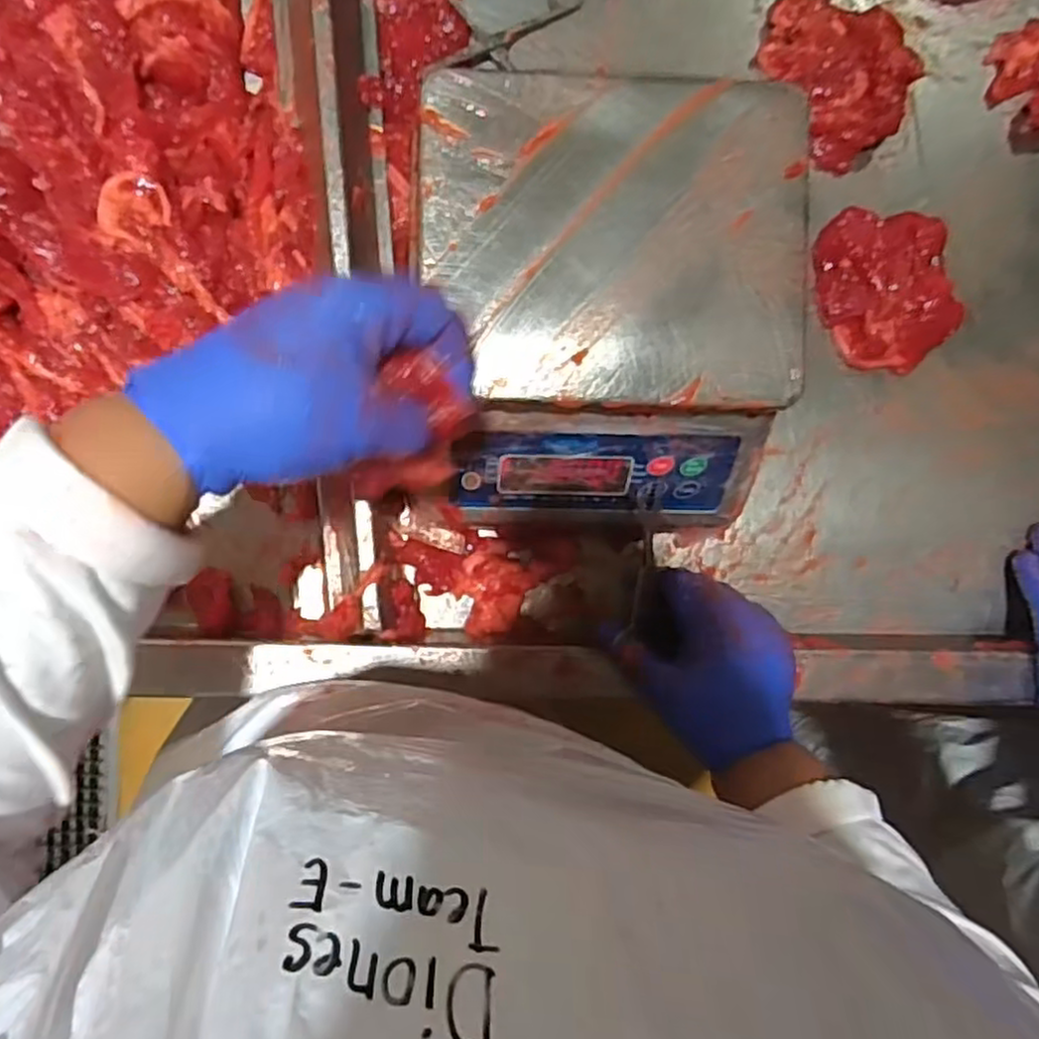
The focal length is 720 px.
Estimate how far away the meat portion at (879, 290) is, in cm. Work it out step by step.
Edges: (900, 212), (900, 374)
Real size ≈ 11.8 cm
Apparent size = 374 - 212 = 162 px
Depth = focal length * real size / apparent size = 720 * 11.8 / 162 = 52.4 cm
